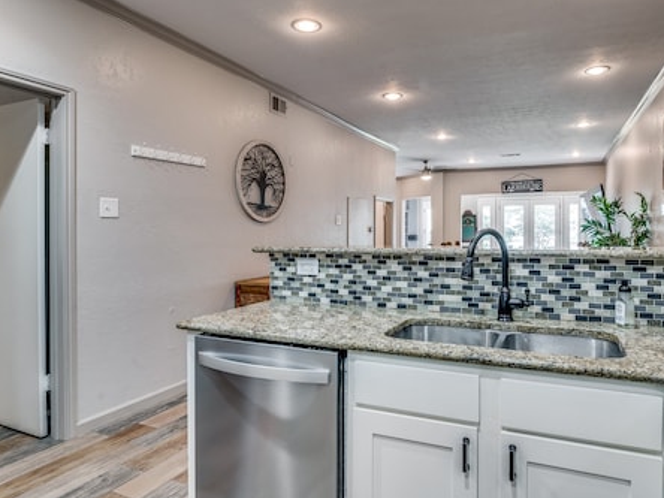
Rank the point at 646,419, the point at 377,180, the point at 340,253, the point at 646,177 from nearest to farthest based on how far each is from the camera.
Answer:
the point at 646,419, the point at 340,253, the point at 646,177, the point at 377,180

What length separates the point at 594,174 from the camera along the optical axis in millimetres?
8252

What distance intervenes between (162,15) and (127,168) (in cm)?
99

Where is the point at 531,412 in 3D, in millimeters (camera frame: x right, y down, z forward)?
(552, 447, 1208)

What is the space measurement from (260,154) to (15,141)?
1.81 metres

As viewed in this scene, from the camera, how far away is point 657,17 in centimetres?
260

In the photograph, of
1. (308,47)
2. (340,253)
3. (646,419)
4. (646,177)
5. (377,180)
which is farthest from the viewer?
(377,180)

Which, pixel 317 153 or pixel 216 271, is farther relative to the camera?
pixel 317 153

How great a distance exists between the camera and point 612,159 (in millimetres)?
6788

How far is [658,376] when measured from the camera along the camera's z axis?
1060 millimetres

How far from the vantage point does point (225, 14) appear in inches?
111

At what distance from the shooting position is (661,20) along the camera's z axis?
2635 millimetres

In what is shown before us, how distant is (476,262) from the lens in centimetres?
184

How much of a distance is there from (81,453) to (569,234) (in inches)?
343

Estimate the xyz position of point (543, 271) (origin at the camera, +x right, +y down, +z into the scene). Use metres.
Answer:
(0.85, 0.09, 1.73)

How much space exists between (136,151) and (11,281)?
40.5 inches

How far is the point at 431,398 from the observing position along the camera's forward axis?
1.34 meters

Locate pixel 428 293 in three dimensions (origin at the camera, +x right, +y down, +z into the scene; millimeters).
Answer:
(428, 195, 1946)

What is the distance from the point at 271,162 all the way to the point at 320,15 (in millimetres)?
1657

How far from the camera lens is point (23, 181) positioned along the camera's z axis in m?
2.69

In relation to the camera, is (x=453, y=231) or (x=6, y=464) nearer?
(x=6, y=464)

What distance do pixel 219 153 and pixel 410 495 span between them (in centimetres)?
292

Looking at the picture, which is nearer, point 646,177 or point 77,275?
point 77,275
